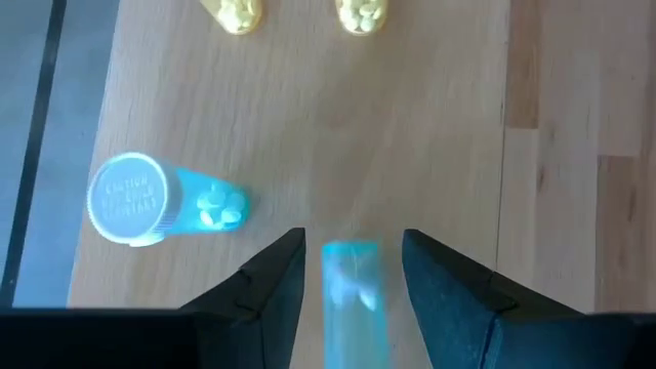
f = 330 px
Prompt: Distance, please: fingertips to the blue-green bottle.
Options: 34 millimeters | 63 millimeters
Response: 34 millimeters

